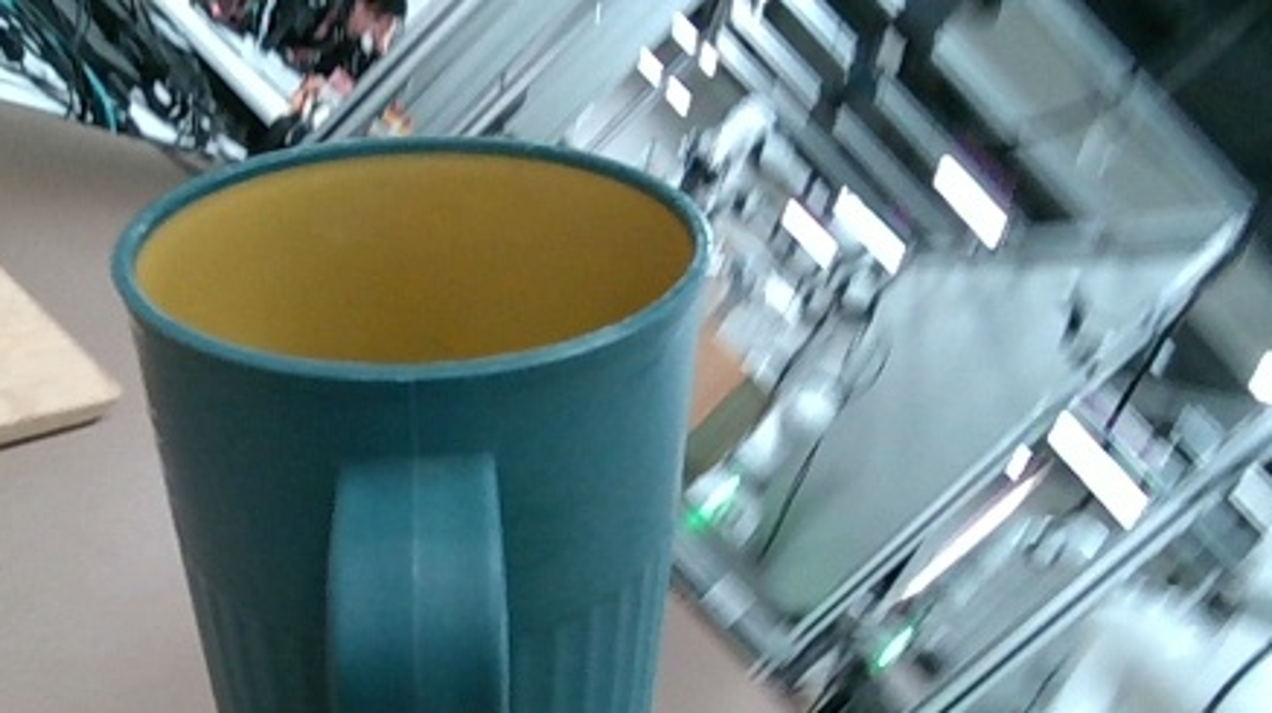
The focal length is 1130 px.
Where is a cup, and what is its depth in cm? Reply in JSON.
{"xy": [414, 650], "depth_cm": 10.7}
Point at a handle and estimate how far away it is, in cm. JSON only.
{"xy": [420, 577], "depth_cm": 10.9}
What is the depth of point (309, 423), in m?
0.12
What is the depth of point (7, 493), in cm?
46.5
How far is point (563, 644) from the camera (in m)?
0.14
